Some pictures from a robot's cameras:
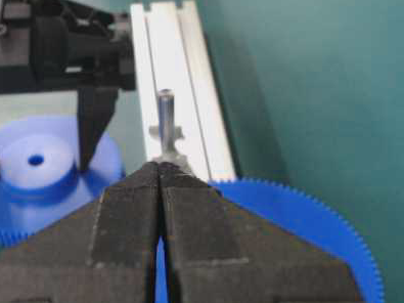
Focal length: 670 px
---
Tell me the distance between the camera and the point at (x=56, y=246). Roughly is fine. 10cm.
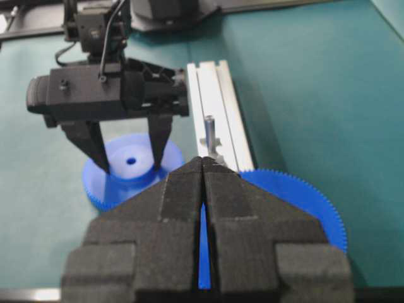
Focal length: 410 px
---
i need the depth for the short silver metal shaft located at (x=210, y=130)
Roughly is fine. 48cm.
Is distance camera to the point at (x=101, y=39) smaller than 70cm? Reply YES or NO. YES.
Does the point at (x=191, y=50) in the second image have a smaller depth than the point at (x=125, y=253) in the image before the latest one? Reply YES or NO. NO.
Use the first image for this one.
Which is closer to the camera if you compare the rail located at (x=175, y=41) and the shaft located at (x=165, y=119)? The shaft.
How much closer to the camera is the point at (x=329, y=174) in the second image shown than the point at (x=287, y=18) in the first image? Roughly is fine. 17cm.
